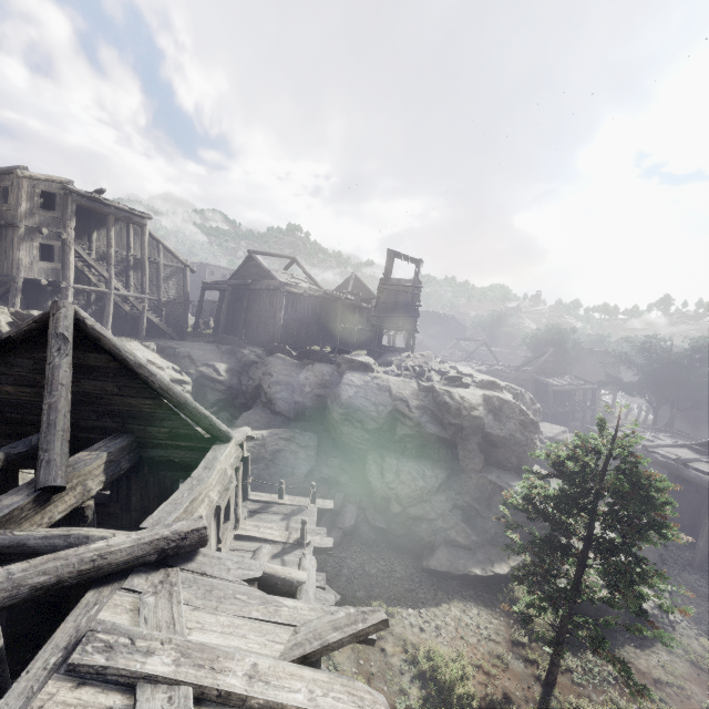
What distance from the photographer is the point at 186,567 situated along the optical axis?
4926 mm

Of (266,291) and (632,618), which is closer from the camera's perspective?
(632,618)

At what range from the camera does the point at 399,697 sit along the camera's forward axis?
917 centimetres

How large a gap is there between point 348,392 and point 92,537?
1438 centimetres

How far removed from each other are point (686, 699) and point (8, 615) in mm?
19418

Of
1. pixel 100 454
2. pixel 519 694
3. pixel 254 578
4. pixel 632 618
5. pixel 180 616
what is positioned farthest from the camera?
pixel 632 618

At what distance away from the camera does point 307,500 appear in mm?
12969

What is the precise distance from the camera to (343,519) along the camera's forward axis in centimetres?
1541

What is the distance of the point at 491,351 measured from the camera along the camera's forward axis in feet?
163

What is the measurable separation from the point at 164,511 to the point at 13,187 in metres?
22.4

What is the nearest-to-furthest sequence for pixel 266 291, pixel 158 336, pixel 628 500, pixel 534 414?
1. pixel 628 500
2. pixel 534 414
3. pixel 158 336
4. pixel 266 291

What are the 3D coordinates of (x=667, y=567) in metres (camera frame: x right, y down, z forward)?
(14.97, 10.20, 16.95)

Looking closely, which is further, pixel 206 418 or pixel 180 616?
pixel 206 418

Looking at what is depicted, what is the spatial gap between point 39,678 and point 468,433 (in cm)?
1624

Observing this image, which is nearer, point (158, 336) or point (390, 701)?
point (390, 701)

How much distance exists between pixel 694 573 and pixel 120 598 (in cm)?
2390

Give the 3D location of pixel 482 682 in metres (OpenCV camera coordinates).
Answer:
(3.60, 9.24, 9.97)

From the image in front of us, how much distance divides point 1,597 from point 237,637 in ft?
8.35

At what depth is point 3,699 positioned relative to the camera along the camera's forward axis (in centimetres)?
310

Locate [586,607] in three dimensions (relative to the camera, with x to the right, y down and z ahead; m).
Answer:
(8.13, 8.86, 12.41)

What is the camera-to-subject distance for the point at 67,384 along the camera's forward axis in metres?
7.48

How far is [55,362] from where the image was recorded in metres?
7.61

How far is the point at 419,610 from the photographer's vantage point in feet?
39.5
